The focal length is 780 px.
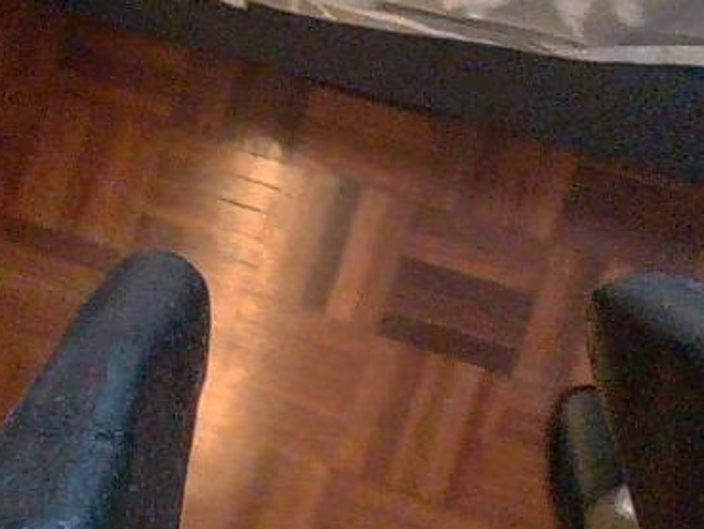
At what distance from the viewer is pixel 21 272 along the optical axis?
2.333 feet

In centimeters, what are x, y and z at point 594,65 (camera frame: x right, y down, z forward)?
(14.7, -12.0, 46.7)

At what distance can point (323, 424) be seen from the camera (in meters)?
0.677

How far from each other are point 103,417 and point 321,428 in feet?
2.057

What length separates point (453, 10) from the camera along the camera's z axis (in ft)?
1.461

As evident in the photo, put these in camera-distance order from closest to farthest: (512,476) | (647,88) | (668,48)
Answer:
(668,48) → (647,88) → (512,476)

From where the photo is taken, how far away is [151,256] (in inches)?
3.69

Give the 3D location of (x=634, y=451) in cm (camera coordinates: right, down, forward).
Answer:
(3.4, 2.2, 9.2)

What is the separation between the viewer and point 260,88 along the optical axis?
0.705 meters

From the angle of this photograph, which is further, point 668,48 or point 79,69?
point 79,69

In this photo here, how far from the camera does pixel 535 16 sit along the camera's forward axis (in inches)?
16.76

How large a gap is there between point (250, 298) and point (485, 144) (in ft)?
0.822

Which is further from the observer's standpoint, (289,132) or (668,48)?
(289,132)

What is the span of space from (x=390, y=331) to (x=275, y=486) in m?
0.169

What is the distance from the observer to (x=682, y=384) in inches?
3.06

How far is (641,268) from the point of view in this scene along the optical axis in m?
0.668
